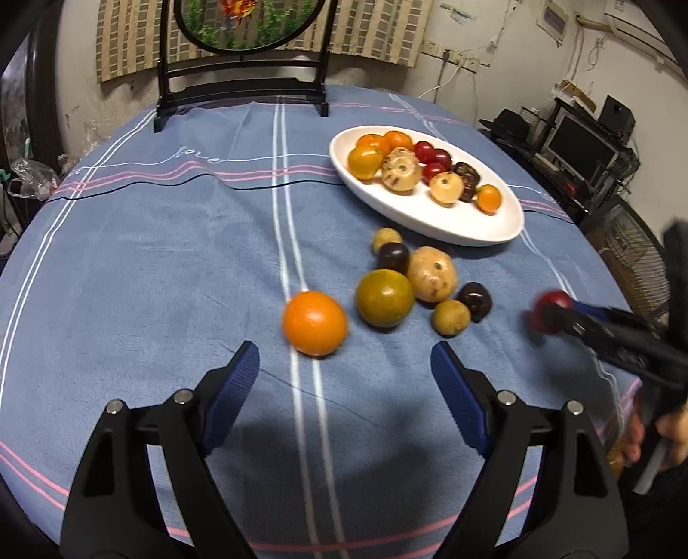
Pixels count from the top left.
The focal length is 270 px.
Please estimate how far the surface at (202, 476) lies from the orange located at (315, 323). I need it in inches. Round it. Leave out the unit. 4
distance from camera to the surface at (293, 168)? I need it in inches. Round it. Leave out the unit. 11
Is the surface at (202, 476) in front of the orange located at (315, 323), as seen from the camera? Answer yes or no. Yes.
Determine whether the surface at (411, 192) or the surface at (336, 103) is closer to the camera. surface at (411, 192)
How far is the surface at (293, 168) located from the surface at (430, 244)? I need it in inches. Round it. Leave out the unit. 7
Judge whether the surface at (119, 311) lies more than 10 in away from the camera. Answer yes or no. No.
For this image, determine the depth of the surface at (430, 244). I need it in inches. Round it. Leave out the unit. 10
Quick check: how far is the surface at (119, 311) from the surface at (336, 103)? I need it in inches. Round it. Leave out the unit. 22
